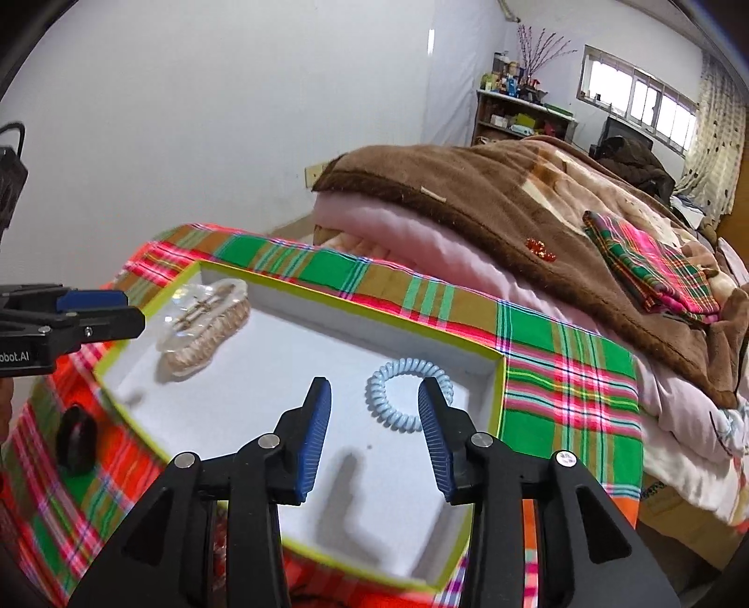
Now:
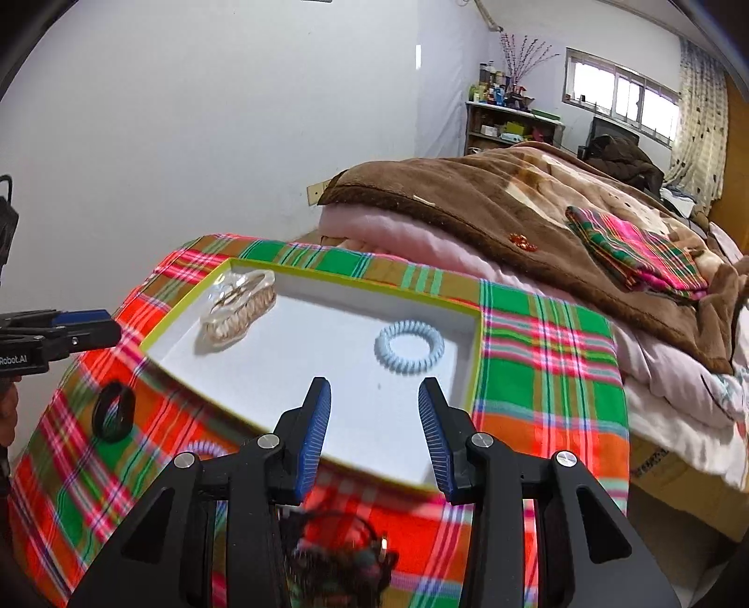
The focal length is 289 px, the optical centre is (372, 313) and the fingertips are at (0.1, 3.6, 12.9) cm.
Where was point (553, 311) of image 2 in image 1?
[577, 345]
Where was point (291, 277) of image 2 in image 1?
[268, 289]
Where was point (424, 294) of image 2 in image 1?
[431, 324]
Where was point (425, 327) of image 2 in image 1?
[431, 368]
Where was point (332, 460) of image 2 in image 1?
[301, 552]
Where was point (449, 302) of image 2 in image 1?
[461, 337]
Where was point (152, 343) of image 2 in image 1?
[110, 365]
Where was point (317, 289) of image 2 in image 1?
[299, 308]
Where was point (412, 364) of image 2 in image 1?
[413, 420]
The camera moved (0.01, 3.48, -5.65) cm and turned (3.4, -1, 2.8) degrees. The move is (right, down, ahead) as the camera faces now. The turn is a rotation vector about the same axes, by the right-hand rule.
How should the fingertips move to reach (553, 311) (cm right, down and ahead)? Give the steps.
In image 1: (577, 345)
Lens distortion: too large to triangulate
Depth ≈ 26.8 cm
Right of the camera ≈ 19.5 cm
Down from the camera ≈ -0.3 cm
Offset = (right, down, depth) − fingertips = (19.5, -0.3, 26.8) − (0.1, 3.6, 12.9) = (19.4, -3.9, 13.9) cm
Between the fingers? no
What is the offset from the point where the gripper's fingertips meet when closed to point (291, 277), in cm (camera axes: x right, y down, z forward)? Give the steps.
In image 1: (268, 289)
Lens distortion: small
With the camera's turn undone = (268, 289) rotated by (-3.4, 1, -2.8) degrees = (273, 311)
Parallax in y = 311 − 277 = 34 px
Pixels from centre = 311 − 313 = -2 px
Depth = (focal length × move down − pixels from centre × move ahead) / parallax = (289 × 3.48 − (-2) × (-5.65)) / 34 = (1005.72 − 11.3) / 34 = 994.42 / 34 = 29.2 cm
Right of the camera ≈ -8.4 cm
Down from the camera ≈ -3.9 cm
Offset = (right, down, depth) − fingertips = (-8.4, -3.9, 29.2) − (0.1, 3.6, 12.9) = (-8.5, -7.5, 16.3) cm
Between the fingers? no
